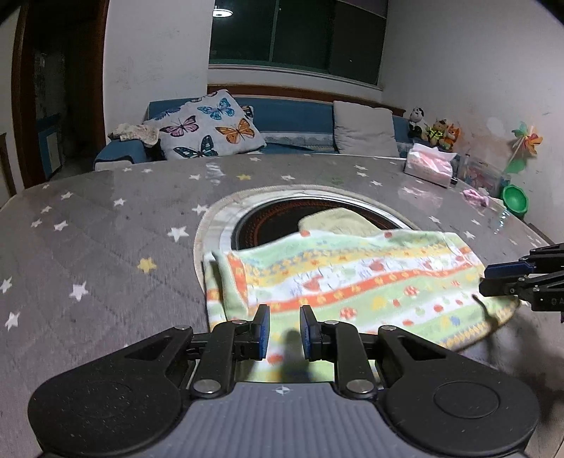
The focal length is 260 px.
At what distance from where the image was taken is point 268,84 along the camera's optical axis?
7.004ft

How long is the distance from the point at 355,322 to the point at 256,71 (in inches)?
99.34

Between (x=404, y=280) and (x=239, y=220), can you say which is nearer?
(x=404, y=280)

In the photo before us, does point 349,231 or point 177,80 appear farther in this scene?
point 177,80

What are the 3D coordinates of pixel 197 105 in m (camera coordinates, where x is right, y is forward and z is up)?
(-0.527, 1.384, 0.875)

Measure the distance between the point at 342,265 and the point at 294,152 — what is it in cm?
166.9

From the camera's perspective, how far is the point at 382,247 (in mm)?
281

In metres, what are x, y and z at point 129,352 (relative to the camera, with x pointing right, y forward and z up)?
(-0.052, 0.072, -0.035)

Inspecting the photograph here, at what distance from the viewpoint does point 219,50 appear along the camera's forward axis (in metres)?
1.942

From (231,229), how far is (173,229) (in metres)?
0.070

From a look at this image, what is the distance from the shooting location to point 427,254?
0.905ft

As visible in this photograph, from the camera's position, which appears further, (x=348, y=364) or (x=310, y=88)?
(x=310, y=88)

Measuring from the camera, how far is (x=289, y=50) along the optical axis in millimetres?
2168

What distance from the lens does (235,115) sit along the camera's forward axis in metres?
1.460

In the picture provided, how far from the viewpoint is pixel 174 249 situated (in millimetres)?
261

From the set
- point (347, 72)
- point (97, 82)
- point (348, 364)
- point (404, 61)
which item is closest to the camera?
point (348, 364)

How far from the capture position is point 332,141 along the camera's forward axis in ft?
6.535

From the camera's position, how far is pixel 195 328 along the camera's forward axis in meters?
0.186

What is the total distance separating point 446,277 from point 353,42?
3175 mm

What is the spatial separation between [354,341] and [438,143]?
259.1 centimetres

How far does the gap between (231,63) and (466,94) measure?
7.317 ft

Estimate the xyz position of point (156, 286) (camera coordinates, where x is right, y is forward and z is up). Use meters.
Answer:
(-0.114, 0.214, -0.035)

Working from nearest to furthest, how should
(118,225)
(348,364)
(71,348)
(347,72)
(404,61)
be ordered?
(348,364)
(71,348)
(118,225)
(404,61)
(347,72)
